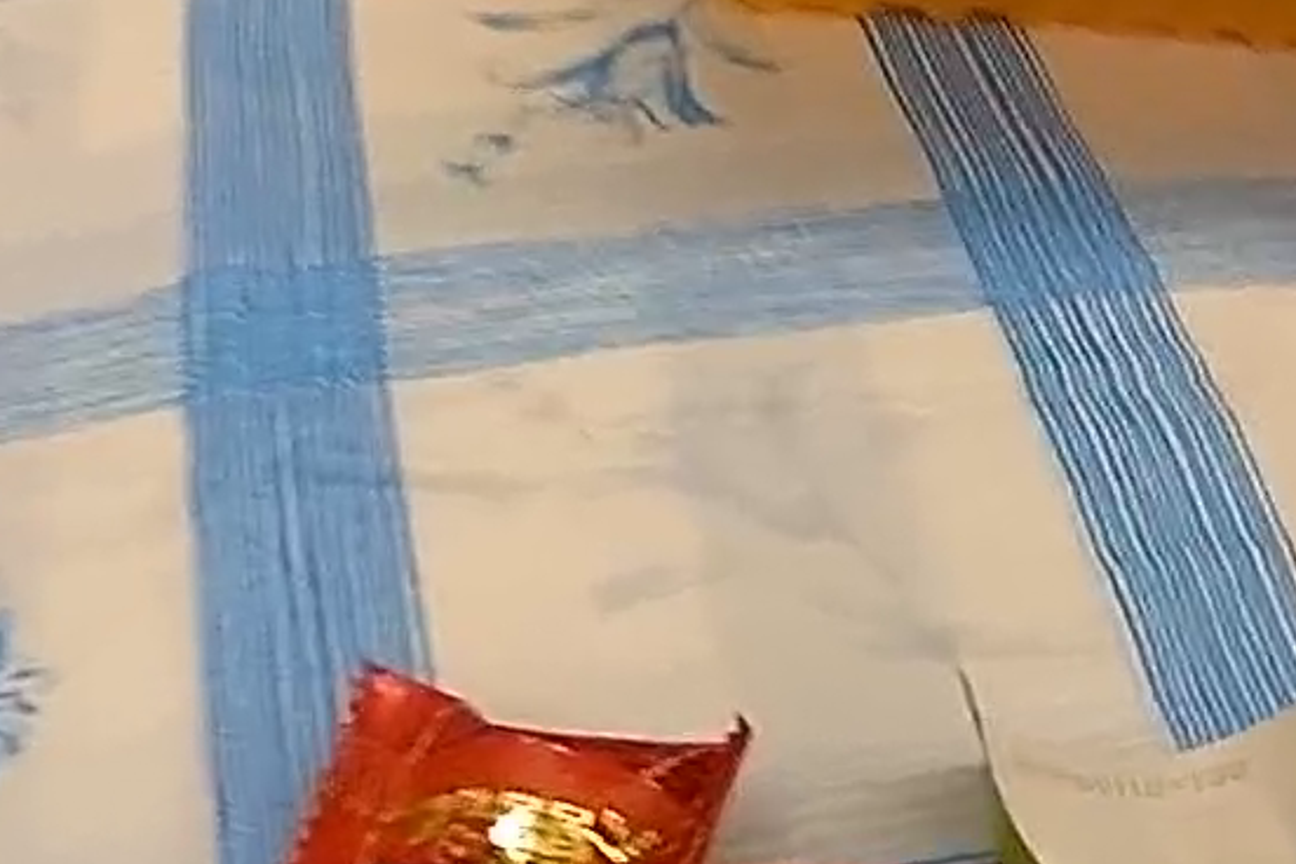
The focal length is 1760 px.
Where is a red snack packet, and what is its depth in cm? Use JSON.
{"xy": [447, 820], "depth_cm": 18.6}
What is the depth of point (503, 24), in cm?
28.6
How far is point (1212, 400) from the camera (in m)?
0.255
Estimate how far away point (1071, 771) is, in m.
0.213
